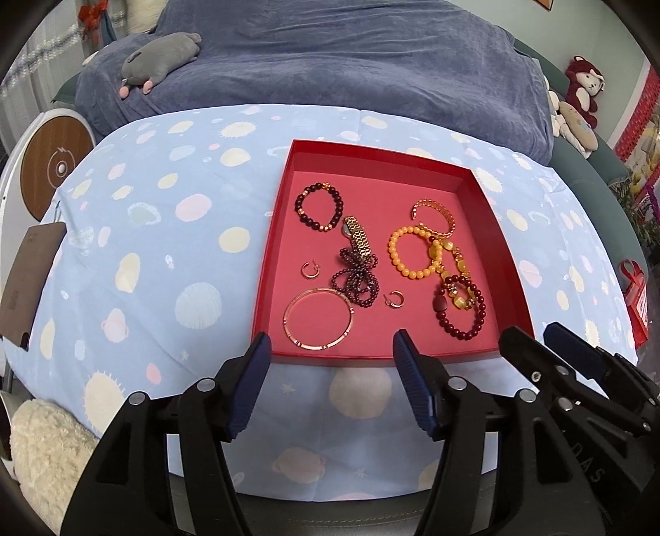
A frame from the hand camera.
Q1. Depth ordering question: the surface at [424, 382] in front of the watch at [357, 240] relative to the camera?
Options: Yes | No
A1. Yes

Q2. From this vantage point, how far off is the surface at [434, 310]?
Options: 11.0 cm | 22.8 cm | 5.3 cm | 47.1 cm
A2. 22.8 cm

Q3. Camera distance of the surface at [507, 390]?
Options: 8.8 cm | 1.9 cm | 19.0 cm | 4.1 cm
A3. 19.0 cm

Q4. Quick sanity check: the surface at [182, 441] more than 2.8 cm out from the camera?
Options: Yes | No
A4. Yes

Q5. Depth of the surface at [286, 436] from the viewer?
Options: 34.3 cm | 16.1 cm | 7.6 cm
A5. 16.1 cm

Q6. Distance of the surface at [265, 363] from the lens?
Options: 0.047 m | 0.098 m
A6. 0.098 m

